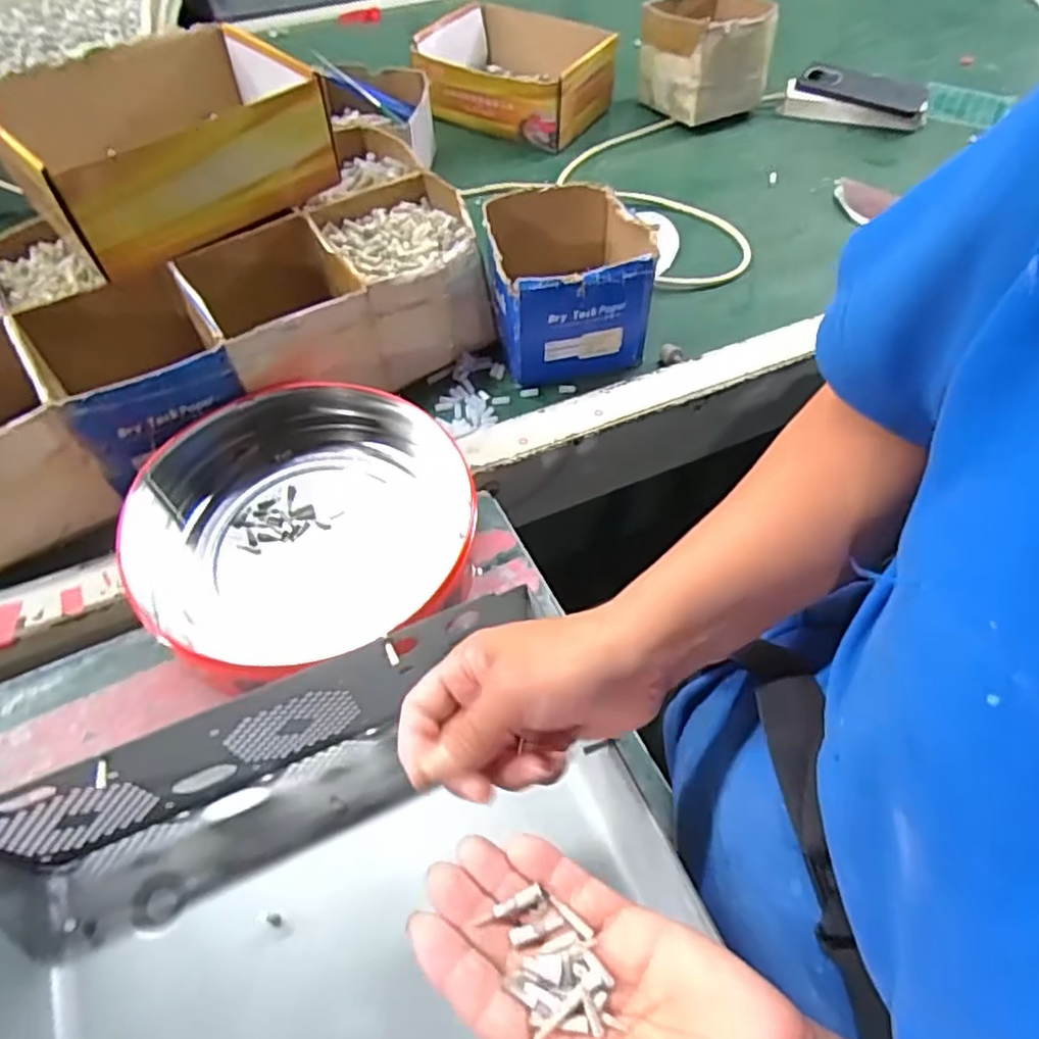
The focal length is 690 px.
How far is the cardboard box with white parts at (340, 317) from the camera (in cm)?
63.4
